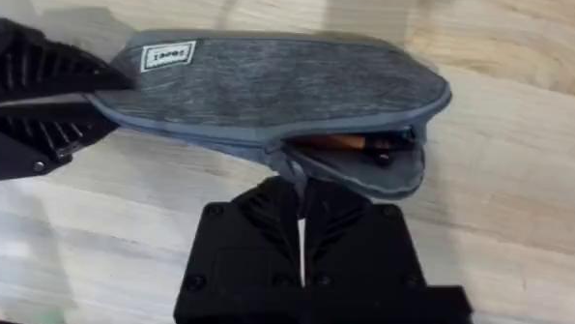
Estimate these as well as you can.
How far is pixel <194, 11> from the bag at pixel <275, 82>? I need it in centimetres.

About 9.7 cm.

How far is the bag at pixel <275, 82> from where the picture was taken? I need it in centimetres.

About 22.4 cm.

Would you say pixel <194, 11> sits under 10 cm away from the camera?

Nope.

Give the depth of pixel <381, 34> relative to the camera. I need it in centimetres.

About 26.1 cm.

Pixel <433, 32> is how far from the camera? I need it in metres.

About 0.257 m.

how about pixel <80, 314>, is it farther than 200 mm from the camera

Yep.

